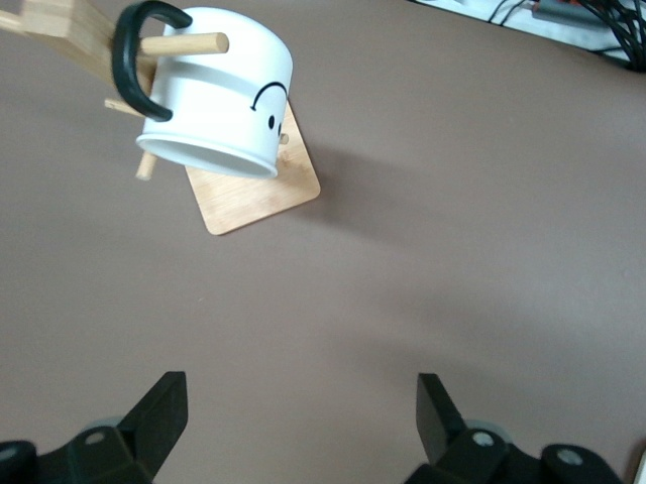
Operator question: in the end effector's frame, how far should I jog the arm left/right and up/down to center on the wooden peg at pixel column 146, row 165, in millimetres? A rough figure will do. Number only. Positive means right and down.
[-125, -111]
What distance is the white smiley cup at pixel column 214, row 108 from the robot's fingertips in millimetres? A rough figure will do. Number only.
168
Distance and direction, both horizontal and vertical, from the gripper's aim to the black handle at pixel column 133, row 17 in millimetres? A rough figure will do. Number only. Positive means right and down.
[-91, -178]
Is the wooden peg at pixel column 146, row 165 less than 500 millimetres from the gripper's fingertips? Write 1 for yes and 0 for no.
1
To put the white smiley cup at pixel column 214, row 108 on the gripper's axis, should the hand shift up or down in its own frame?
up
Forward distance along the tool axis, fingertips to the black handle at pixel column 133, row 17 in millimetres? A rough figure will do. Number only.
55
